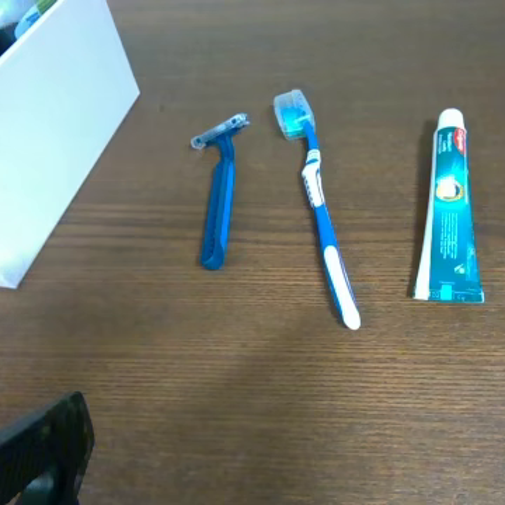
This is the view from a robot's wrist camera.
Q: Between saying the teal-and-white toothpaste tube is on the photo's right and saying it is on the photo's left, which is the mistake, the first or the second?
A: the second
Q: If this photo were flipped top-to-bottom, on which side of centre would the teal-and-white toothpaste tube be: right or left?
A: right
